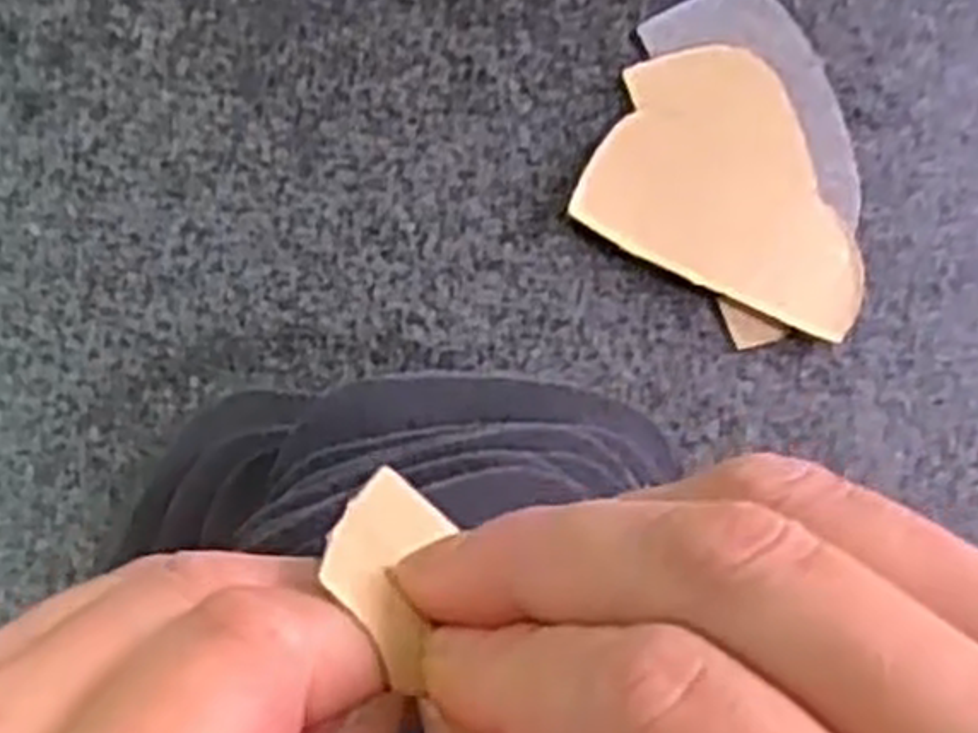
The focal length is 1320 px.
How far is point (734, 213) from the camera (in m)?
0.301
